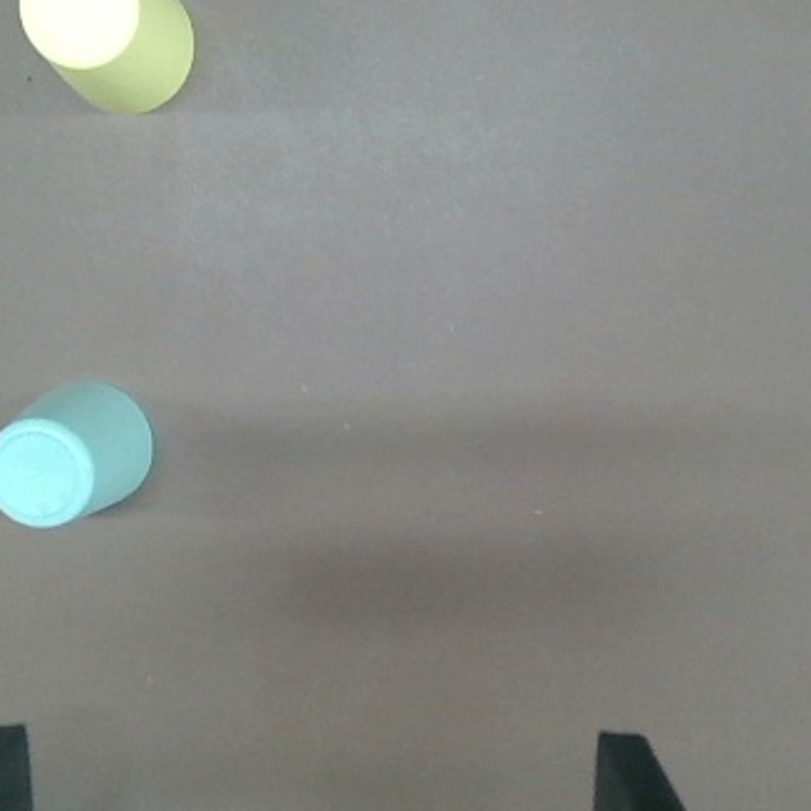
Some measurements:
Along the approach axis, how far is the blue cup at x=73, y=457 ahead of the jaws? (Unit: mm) Approximately 318mm
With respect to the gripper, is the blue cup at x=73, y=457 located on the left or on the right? Left
